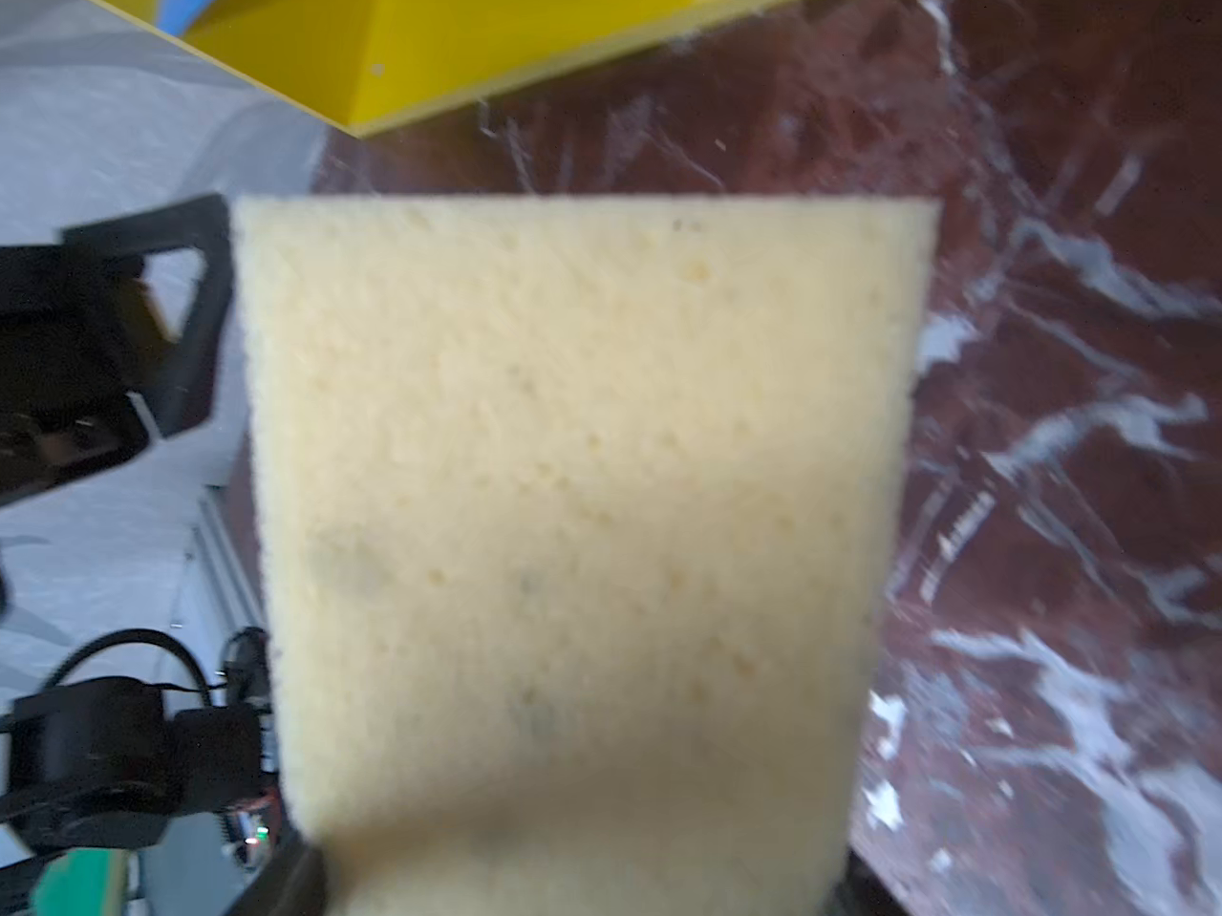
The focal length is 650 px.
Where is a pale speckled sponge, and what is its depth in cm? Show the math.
Pixel: (583, 403)
Endpoints: (271, 612), (877, 612)
Apparent size = 877 − 271 = 606 px
Physical size ≈ 6.8 cm
Distance = focal length × physical size ÷ apparent size = 650 × 6.8 ÷ 606 = 7.3 cm
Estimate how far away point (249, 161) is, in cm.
60.1
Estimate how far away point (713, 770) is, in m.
0.07
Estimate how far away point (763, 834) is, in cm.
7.5
